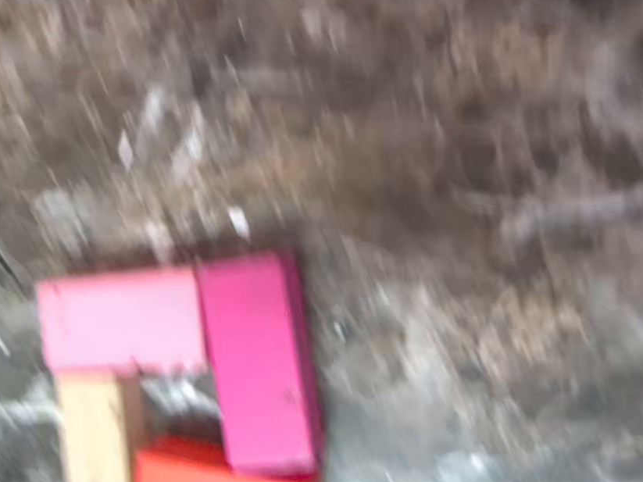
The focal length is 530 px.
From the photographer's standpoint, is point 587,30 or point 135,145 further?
point 135,145

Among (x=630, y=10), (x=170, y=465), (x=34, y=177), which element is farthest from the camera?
(x=34, y=177)

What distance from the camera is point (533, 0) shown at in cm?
15.2

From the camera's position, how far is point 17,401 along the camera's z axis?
0.204m

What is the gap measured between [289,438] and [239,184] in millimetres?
78

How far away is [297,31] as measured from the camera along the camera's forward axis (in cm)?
16.9

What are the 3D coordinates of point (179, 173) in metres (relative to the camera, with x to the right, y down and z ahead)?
(-0.049, -0.022, 0.182)

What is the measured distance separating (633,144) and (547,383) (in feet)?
0.223

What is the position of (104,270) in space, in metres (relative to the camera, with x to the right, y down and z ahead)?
(-0.079, 0.010, 0.191)

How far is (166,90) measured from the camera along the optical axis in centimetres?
18.1

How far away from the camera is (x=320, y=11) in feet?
0.547

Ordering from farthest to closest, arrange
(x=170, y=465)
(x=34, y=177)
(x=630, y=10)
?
(x=34, y=177)
(x=170, y=465)
(x=630, y=10)

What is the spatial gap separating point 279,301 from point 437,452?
6.6 cm

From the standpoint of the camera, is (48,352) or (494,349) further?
(48,352)

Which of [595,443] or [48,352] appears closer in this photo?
[595,443]

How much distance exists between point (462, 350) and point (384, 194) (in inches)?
1.99

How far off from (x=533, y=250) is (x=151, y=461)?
0.136m

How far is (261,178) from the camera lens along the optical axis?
175 mm

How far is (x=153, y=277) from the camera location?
17.0 cm

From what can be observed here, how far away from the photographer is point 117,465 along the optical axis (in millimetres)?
177

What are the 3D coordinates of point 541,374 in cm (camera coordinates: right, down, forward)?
(6.5, 3.7, 15.7)

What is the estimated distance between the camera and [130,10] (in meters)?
0.183

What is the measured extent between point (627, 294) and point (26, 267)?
20.6cm
